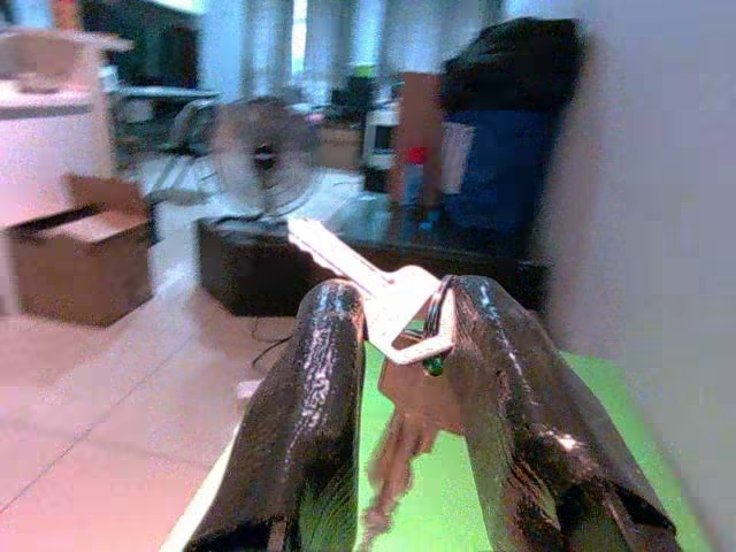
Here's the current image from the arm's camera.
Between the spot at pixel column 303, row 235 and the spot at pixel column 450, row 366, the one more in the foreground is the spot at pixel column 450, row 366.
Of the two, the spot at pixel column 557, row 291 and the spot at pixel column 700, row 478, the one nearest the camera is the spot at pixel column 700, row 478.
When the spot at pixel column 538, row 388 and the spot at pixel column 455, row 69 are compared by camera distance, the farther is the spot at pixel column 455, row 69.
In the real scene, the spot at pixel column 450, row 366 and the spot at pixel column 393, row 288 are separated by 24 mm, point to point.
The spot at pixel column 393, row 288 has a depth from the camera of 107 mm.
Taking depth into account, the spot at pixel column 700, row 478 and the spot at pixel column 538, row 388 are 511 mm apart.
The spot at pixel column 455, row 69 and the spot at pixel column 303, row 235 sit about 1081 mm from each other.
